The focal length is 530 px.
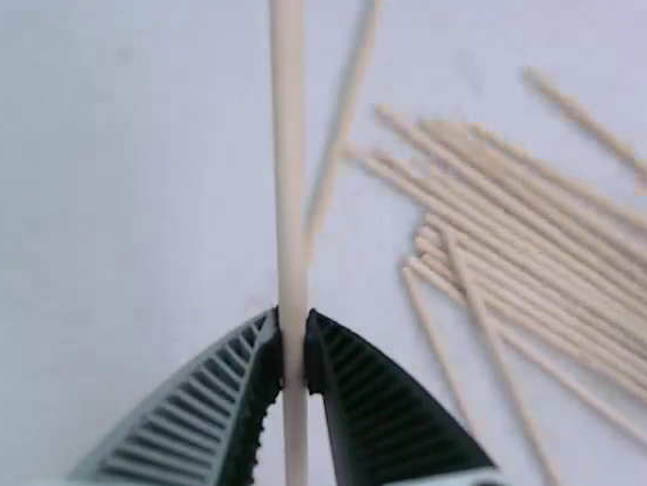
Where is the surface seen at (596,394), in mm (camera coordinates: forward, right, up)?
(264, 133, -74)

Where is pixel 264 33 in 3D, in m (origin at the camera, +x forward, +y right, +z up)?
(0.258, -0.029, 0.104)

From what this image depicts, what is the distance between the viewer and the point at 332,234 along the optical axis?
0.27m

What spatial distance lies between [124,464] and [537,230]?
0.23 m

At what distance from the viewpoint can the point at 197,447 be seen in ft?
0.29

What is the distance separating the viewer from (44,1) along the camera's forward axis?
0.26m

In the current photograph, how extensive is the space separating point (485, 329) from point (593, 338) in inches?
2.01

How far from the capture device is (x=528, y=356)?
0.866ft

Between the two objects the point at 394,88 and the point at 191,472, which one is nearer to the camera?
the point at 191,472

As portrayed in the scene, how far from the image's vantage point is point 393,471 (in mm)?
88

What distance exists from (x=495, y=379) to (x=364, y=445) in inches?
7.58

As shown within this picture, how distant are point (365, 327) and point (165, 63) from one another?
16.8cm

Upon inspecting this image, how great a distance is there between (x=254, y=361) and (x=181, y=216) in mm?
179

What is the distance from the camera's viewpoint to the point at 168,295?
0.28 meters

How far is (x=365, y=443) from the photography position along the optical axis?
0.09m

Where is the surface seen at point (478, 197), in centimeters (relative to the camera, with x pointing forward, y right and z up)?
(26.2, 7.6, 2.2)

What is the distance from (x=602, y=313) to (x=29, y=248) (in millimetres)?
297

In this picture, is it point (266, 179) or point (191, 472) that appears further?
point (266, 179)

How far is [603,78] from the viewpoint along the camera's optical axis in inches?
9.90

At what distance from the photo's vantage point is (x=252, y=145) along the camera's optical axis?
266 mm
